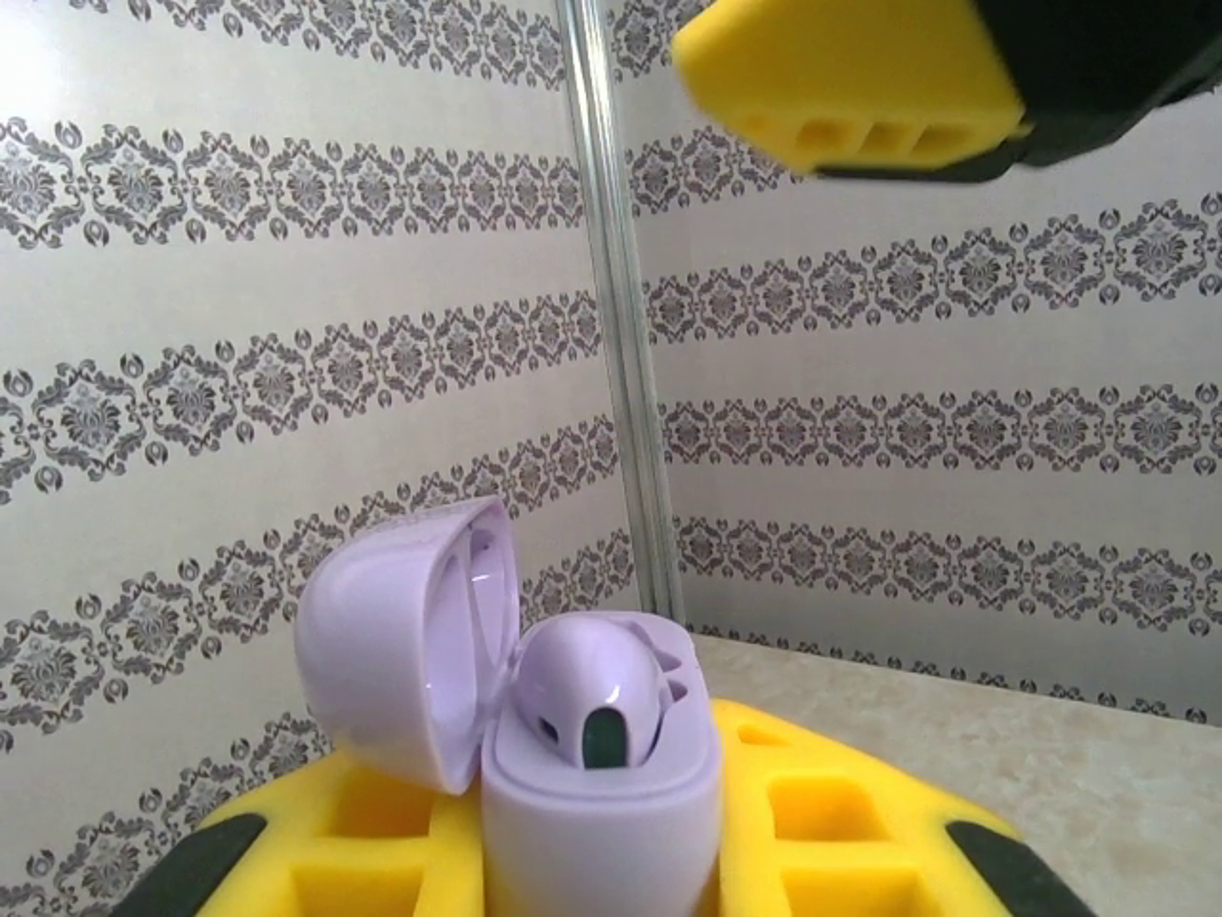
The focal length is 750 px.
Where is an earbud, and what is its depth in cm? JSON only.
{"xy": [587, 688], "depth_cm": 6.0}
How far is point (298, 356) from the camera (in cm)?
54.7
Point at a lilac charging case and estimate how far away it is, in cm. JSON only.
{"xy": [422, 679], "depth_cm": 5.7}
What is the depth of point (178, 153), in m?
0.478
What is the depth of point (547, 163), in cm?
75.1
